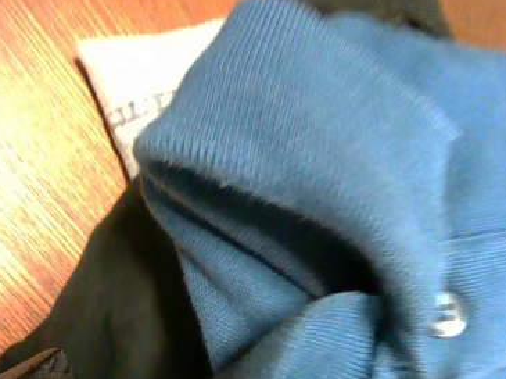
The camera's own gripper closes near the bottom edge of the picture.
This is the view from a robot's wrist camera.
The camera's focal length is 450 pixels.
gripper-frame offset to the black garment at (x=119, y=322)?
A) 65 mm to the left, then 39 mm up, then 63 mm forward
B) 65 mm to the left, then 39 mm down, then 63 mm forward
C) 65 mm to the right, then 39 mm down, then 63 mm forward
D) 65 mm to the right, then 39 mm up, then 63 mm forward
B

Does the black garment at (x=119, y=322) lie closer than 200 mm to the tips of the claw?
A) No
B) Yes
B

